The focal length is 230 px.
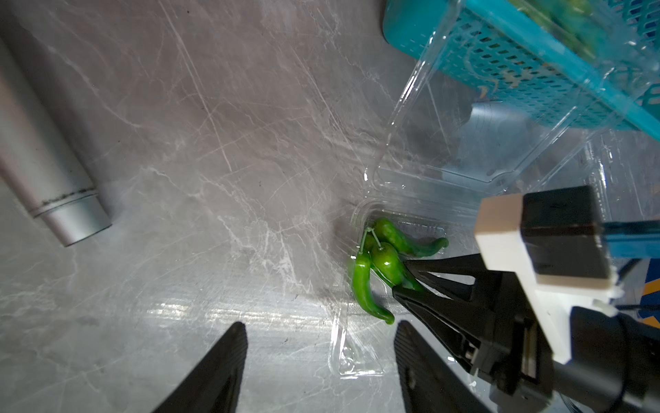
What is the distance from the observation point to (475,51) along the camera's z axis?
18.8 centimetres

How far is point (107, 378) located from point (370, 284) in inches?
8.73

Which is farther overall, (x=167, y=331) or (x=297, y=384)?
(x=297, y=384)

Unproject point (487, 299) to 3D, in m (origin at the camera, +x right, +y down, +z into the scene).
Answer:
(0.130, 0.071, 0.182)

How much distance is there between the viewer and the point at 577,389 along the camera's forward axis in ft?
0.457

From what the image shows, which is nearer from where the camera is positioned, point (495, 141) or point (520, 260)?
point (520, 260)

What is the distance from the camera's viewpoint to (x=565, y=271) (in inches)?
4.33

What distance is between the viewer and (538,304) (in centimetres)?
12.6

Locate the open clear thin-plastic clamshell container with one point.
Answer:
(357,361)

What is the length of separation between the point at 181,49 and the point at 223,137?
62mm

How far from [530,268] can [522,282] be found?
1.1cm

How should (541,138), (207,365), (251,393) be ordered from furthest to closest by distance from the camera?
(541,138)
(251,393)
(207,365)

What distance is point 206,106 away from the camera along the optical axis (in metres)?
0.176

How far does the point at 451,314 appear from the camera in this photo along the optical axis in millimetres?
177

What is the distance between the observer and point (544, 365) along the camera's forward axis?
0.138m

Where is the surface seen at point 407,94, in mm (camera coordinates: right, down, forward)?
(87, -106, 239)

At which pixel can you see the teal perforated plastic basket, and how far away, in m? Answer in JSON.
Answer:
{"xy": [517, 60], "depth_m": 0.183}

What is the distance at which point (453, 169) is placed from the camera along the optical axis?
0.886 feet

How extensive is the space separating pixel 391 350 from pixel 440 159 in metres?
0.209
